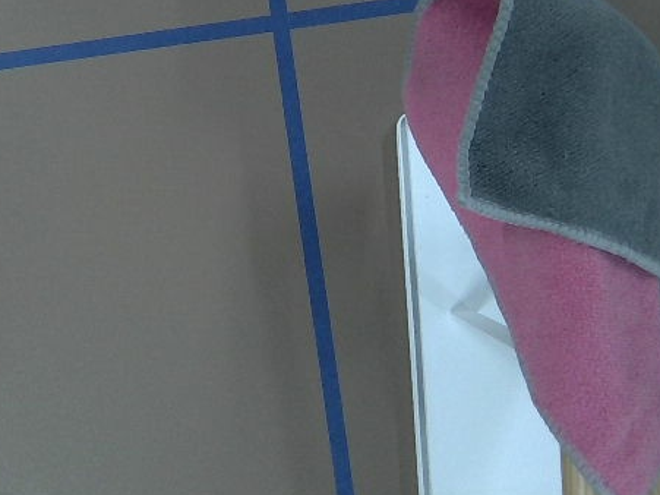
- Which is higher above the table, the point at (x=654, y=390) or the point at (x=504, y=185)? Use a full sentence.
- Of the point at (x=654, y=390) and the point at (x=504, y=185), the point at (x=504, y=185) is higher.
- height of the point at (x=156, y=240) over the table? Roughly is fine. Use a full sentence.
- Measured up from the table, the point at (x=156, y=240) is at 0 cm.
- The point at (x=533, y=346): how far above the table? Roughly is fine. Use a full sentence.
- Relative to the table, the height of the point at (x=533, y=346) is 12 cm.
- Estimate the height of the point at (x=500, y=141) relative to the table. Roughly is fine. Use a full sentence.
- The point at (x=500, y=141) is 14 cm above the table.
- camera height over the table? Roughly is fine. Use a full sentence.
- The camera is 40 cm above the table.
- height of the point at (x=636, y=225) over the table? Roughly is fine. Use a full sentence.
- Relative to the table, the height of the point at (x=636, y=225) is 13 cm.
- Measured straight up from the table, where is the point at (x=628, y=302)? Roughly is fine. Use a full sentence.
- The point at (x=628, y=302) is 12 cm above the table.
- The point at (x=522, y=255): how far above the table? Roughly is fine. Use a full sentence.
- Measured up from the table, the point at (x=522, y=255) is at 12 cm.
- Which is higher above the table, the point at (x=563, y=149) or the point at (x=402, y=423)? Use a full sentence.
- The one that's higher is the point at (x=563, y=149).
